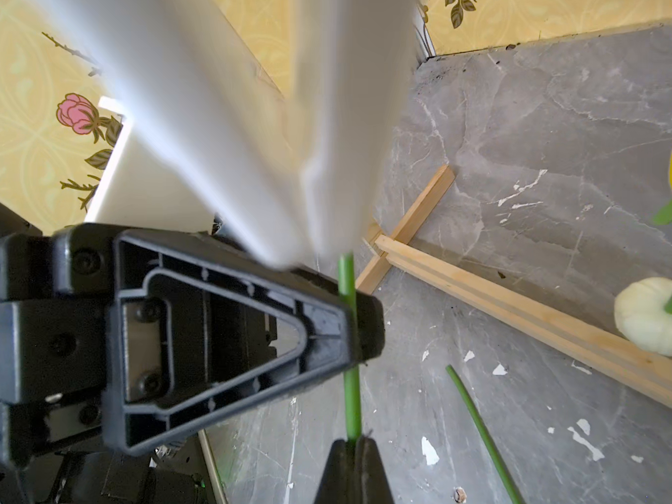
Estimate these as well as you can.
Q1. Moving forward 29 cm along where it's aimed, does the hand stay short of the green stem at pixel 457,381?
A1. nope

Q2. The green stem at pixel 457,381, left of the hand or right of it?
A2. right

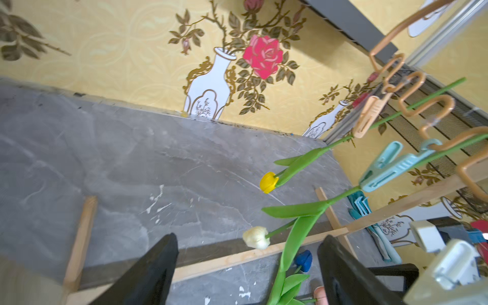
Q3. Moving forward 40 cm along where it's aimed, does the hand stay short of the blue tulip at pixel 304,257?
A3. nope

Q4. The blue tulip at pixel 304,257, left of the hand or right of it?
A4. right

